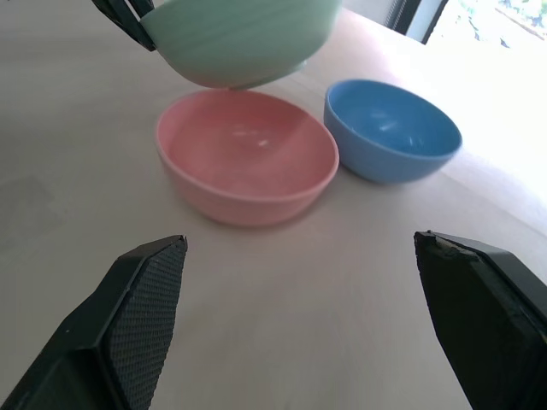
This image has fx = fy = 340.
(1) To get to the blue bowl at (394, 131), does the green bowl at (240, 39) need to travel up or down in the frame?
Solution: Down.
(2) Going by the photo, to move the green bowl at (240, 39) to where the blue bowl at (394, 131) is, would you go right or left?
Solution: Right.
(3) Is the width of the blue bowl at (394, 131) larger than 200 millimetres?
Solution: Nope.
(4) For the blue bowl at (394, 131) to end up at the pink bowl at (245, 158), does it shift right or left?
Solution: Left.
